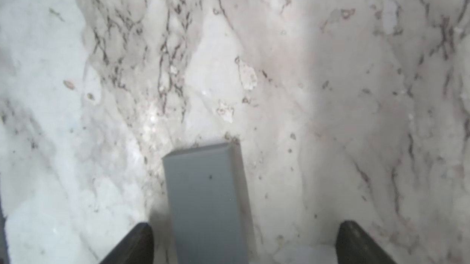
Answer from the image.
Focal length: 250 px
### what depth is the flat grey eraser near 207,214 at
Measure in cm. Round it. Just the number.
9

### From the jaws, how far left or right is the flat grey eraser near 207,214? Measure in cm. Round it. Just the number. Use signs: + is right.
-1

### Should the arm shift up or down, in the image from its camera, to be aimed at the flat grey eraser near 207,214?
up

